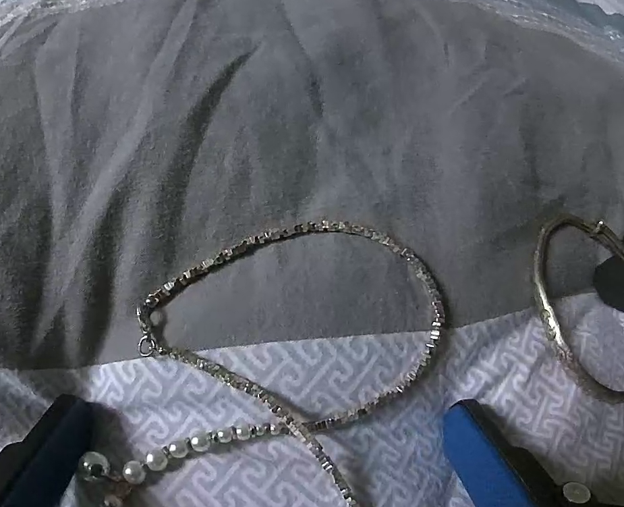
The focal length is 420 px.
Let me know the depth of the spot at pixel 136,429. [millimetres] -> The camera is 76 millimetres from the spot at pixel 136,429.
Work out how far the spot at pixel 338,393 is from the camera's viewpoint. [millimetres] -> It's roughly 86 millimetres from the lens.
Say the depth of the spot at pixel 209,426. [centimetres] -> That's 7.8 centimetres.
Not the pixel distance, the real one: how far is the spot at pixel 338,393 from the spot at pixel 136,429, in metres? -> About 0.044 metres.
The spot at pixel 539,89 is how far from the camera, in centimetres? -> The spot at pixel 539,89 sits about 15.4 centimetres away.
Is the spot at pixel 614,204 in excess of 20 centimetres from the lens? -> No.
